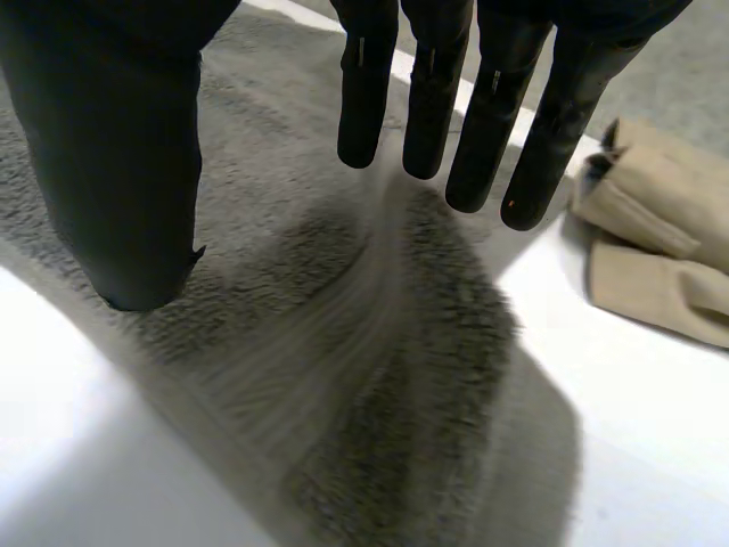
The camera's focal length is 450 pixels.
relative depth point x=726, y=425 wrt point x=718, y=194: -3.7 cm
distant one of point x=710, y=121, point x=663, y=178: Point x=710, y=121
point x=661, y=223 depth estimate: 22.5 cm
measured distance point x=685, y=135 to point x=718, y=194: 43.3 cm
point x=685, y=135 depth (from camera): 56.1 cm
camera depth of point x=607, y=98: 57.0 cm
